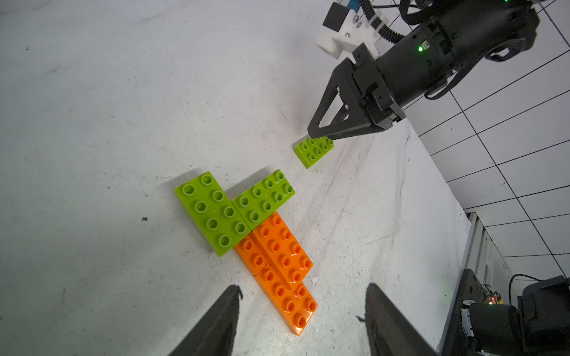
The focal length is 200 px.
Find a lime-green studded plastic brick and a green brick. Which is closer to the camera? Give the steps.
Lime-green studded plastic brick: at (202, 197), depth ≈ 16.6 cm
Green brick: at (311, 149), depth ≈ 27.3 cm
Comparison: 16.6 < 27.3
Closer: lime-green studded plastic brick
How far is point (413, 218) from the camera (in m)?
0.36
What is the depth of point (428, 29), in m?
0.18
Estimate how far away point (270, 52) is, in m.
0.31
